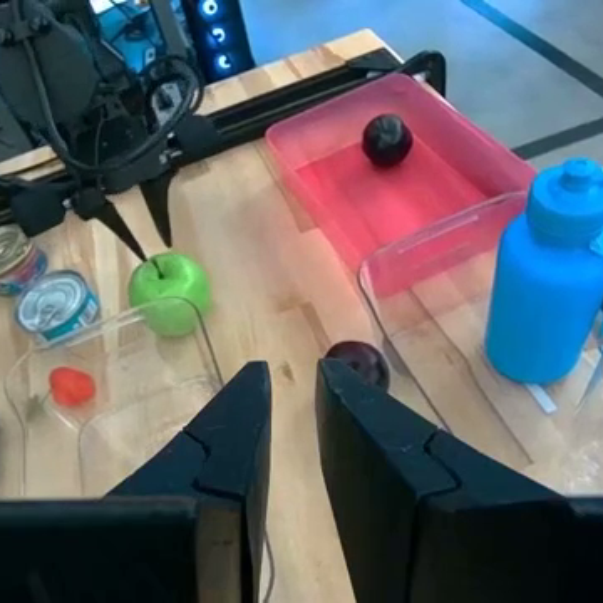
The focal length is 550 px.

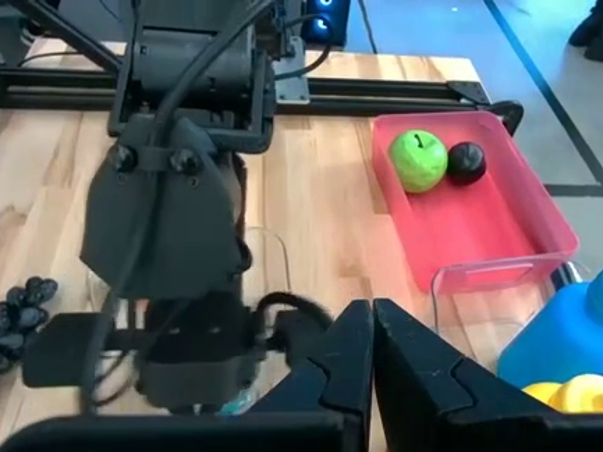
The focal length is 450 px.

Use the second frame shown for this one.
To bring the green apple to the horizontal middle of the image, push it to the left.
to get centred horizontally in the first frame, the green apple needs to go right.
